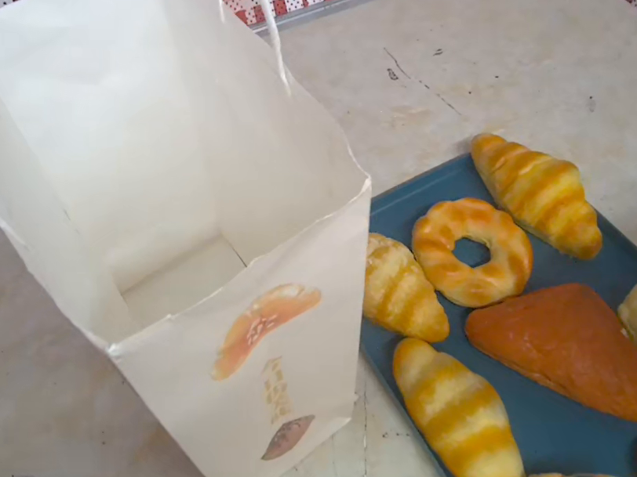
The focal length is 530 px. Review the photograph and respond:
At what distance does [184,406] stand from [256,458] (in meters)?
0.129

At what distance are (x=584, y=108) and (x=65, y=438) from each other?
24.28 inches

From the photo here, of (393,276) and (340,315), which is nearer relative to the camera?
(340,315)

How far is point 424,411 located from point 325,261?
0.718 feet

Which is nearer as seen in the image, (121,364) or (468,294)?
(121,364)

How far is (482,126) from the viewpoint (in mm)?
604

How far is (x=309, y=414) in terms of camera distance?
35.0 cm

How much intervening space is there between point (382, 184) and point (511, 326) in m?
0.196

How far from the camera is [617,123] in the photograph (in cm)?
60.6

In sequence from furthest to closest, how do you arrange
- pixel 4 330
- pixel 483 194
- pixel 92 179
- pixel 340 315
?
pixel 483 194
pixel 4 330
pixel 92 179
pixel 340 315

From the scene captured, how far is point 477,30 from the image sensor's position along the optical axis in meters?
0.706

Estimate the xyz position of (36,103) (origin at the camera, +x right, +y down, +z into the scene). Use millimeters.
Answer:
(-174, -78, 316)

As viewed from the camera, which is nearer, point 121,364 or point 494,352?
point 121,364

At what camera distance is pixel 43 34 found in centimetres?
29.1

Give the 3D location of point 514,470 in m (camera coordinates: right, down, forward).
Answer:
(0.132, 0.146, 0.371)

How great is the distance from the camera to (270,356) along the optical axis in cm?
25.2

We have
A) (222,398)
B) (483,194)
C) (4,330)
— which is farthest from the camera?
(483,194)

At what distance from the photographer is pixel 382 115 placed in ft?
2.009

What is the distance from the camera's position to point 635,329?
0.428 m

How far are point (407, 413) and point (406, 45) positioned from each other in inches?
17.96

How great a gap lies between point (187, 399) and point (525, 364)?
289 millimetres

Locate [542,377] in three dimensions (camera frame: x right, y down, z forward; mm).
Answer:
(171, 99, 419)

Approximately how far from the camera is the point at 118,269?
452 millimetres
